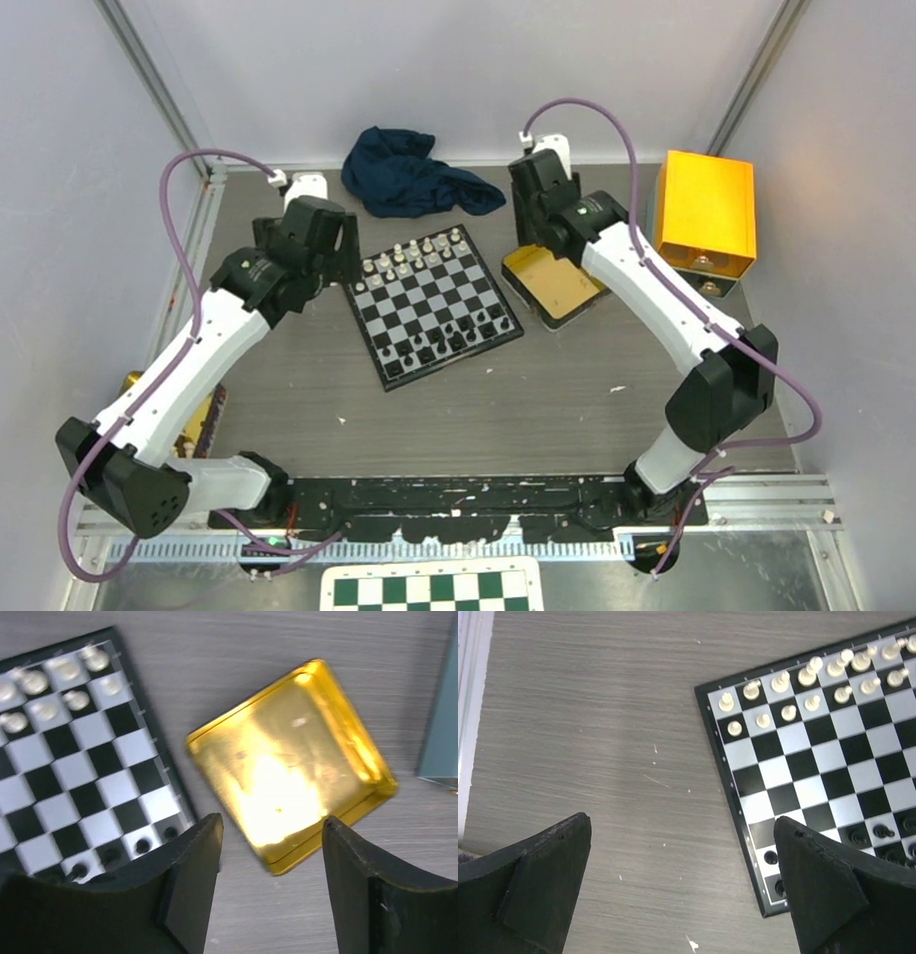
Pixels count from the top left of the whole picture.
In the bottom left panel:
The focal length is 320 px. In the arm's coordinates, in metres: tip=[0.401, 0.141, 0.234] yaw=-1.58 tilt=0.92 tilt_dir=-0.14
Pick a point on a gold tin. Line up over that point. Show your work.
Gold tin: pixel (292, 762)
Going straight down, the gripper lands at: (241, 806)
Gap right in the picture ~ 0.059 m
Gap up in the picture ~ 0.052 m
Picture right, in the arm's axes = (cos(yaw), sin(yaw)) = (cos(-1.58), sin(-1.58)) = (-0.009, -1.000)
Picture up, in the arm's axes = (-sin(yaw), cos(yaw)) = (1.000, -0.009)
Move = gap right * picture right + gap up * picture up = 0.059 * (-0.009, -1.000) + 0.052 * (1.000, -0.009) = (0.051, -0.059) m
New position = tip + move = (0.401, 0.141) + (0.051, -0.059) = (0.452, 0.082) m
Length of the move = sqrt(0.051**2 + (-0.059)**2) = 0.078 m
Lined up already (within 0.02 m)? 0.078 >= 0.02, so no
